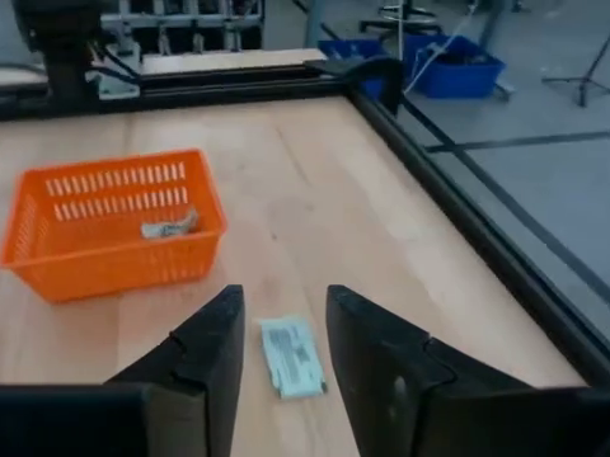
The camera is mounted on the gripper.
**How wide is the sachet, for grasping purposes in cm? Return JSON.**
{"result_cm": 3.4}

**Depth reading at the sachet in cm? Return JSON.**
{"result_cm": 27.9}

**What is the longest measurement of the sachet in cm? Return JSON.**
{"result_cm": 5.7}

